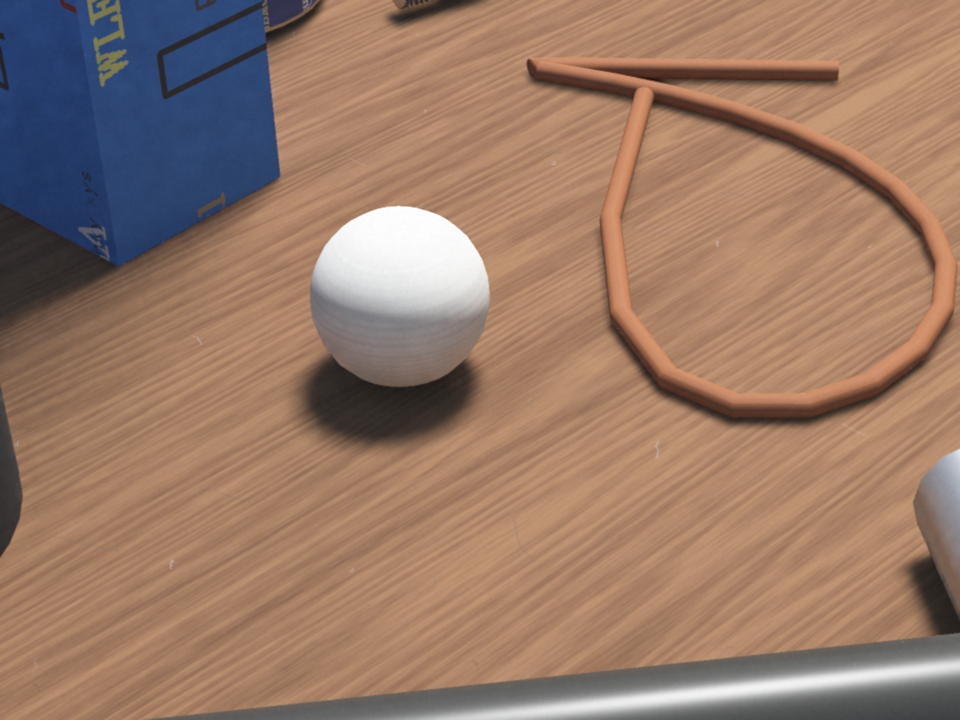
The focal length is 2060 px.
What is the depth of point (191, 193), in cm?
51.6
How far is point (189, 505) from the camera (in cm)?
43.2
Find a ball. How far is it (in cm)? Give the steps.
Location: (399, 296)
Endpoints: (400, 207), (400, 386)
Span in pixels = 386 - 207 = 179 px
Actual span ≈ 3.9 cm
Depth = focal length × actual span / span in pixels = 2060 × 3.9 / 179 = 44.9 cm
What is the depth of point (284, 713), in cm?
34.7
